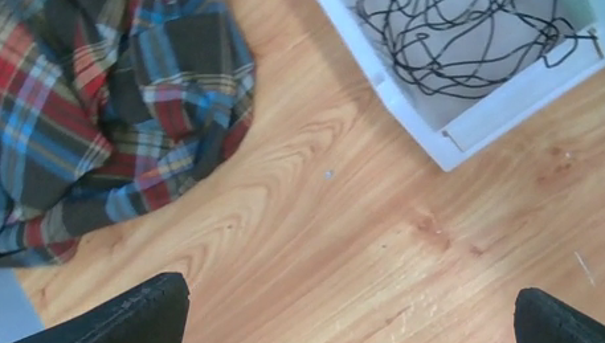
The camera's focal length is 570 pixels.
So how far away from us is the surface at x=501, y=78 in this picture? Use a full sentence.
The estimated depth of the surface at x=501, y=78 from the camera is 34.5 cm.
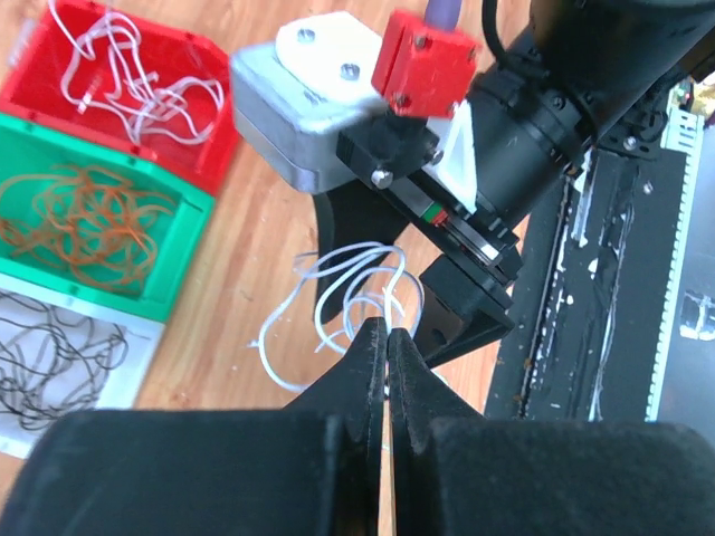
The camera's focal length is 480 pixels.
So how far away from us is the surface at x=140, y=338 in this picture? Use a full sentence.
The estimated depth of the surface at x=140, y=338 from the camera is 41.9 cm.
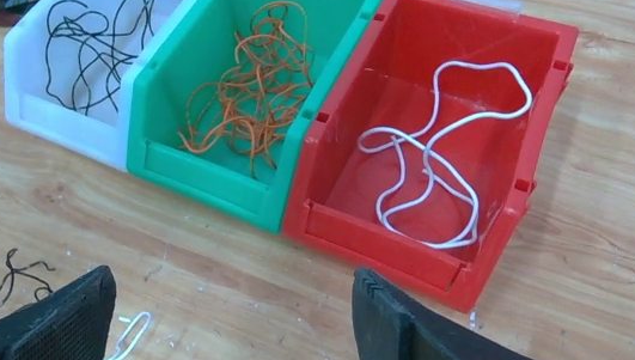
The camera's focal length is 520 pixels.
So how far away from us is the surface at x=303, y=304 in this picture? Use a full sentence.
The estimated depth of the surface at x=303, y=304 from the camera is 32.7 cm.
